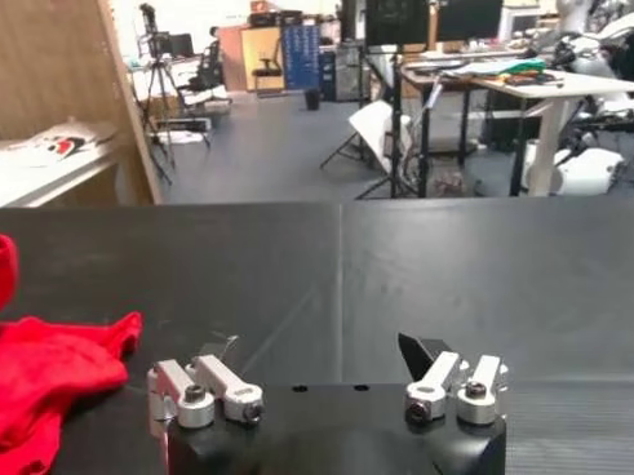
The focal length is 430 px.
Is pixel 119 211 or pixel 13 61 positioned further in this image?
pixel 13 61

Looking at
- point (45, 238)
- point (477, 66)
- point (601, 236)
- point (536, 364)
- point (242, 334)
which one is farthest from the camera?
point (477, 66)

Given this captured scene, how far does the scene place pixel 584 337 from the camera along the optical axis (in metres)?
0.35

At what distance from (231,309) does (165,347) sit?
0.07m

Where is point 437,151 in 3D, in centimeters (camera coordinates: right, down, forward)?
(95.5, -68.4, 344.7)

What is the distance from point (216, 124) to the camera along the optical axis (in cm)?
519.1

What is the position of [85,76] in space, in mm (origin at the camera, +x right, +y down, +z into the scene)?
(-758, -526, 1366)

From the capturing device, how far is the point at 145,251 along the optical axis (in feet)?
1.75

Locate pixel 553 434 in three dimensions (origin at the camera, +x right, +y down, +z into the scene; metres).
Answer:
(0.149, 0.125, 0.270)

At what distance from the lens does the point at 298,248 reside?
1.677 feet

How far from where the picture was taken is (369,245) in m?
0.51

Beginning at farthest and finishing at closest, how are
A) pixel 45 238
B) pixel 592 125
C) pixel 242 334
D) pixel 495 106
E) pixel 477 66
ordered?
1. pixel 495 106
2. pixel 477 66
3. pixel 592 125
4. pixel 45 238
5. pixel 242 334

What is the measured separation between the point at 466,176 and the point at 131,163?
7.915 feet

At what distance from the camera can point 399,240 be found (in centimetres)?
51.2

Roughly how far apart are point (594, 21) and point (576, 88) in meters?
1.35

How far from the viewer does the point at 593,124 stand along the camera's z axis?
1321 millimetres

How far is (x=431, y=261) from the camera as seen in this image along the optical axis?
46.7cm

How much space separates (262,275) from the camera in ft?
1.51

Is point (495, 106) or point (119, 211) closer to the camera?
point (119, 211)

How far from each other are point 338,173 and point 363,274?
2.89 m

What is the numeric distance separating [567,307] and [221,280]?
1.100 feet

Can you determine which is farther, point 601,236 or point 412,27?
point 412,27

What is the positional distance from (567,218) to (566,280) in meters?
0.15
